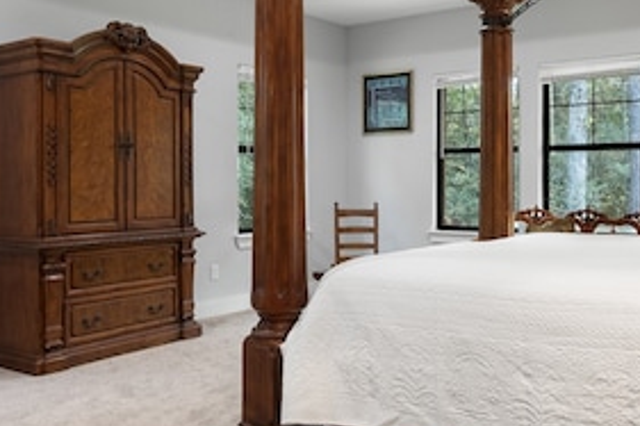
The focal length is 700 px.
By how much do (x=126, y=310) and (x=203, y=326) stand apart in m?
0.83

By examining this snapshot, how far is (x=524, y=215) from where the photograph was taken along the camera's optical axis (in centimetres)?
504

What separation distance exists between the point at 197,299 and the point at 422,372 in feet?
11.6

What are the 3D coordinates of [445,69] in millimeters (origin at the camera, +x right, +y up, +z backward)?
(1140, 1290, -6150)

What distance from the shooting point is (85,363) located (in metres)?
4.33

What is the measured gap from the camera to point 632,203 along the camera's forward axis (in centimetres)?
514

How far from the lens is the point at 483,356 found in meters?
2.11

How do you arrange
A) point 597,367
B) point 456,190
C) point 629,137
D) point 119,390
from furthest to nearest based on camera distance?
1. point 456,190
2. point 629,137
3. point 119,390
4. point 597,367

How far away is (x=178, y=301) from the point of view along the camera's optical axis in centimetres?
493

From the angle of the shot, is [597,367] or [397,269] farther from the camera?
[397,269]

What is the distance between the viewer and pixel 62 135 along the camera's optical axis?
424 centimetres

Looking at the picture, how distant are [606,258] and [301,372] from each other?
122 centimetres

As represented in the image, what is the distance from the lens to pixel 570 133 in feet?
17.9

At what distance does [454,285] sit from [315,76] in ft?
15.1

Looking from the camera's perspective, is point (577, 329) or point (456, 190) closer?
point (577, 329)

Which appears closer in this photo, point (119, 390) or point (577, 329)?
point (577, 329)

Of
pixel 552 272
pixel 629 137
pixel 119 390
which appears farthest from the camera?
pixel 629 137

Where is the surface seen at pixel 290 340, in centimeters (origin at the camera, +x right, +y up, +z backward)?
(-9, -46, -260)

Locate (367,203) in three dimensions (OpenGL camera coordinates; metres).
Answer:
(0.49, 0.10, -6.78)

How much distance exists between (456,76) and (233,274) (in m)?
2.56

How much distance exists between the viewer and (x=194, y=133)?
5.52m

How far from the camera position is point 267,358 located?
2668 millimetres

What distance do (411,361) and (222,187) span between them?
368 cm
